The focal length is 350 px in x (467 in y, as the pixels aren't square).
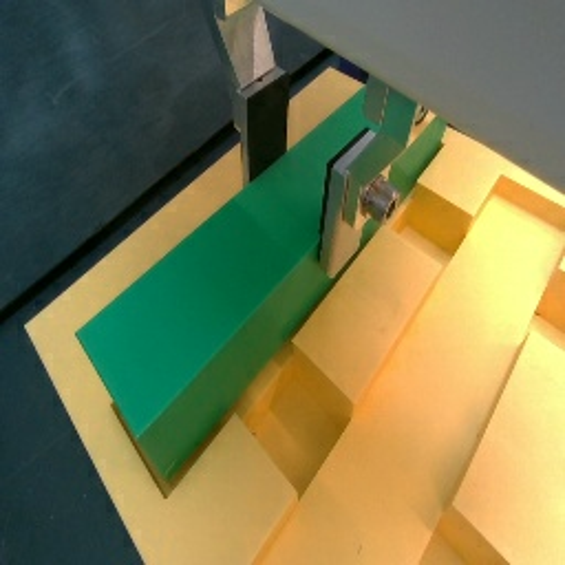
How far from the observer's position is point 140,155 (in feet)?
0.884

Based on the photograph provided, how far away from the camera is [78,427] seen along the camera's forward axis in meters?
0.136

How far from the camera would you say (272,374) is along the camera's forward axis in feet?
0.502

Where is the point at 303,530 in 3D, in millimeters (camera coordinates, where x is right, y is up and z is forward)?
(10, -65, 122)

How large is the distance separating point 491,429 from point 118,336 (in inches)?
5.17

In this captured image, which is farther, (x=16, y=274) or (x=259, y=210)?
(x=16, y=274)

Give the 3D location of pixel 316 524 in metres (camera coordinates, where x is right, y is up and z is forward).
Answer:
(0.015, -0.064, 0.122)

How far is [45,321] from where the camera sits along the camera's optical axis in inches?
6.35

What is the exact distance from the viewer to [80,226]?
0.249m

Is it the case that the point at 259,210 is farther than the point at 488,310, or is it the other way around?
the point at 488,310

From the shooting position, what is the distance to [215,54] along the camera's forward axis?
30.0 cm

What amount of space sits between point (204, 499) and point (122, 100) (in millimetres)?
235

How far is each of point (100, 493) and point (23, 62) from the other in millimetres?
218

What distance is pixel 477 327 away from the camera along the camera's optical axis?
0.156 metres

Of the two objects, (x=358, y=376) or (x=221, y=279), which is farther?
(x=358, y=376)

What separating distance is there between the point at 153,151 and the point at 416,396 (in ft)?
0.768

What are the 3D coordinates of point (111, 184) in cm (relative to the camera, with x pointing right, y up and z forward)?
(-12.4, 5.7, 25.9)

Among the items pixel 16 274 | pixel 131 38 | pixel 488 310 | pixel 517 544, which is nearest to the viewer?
pixel 517 544

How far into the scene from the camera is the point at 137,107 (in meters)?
0.269

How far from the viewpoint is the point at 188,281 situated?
0.115m

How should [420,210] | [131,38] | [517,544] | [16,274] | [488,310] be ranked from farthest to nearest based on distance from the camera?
[131,38] → [16,274] → [420,210] → [488,310] → [517,544]

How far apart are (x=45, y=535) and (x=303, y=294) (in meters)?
0.154
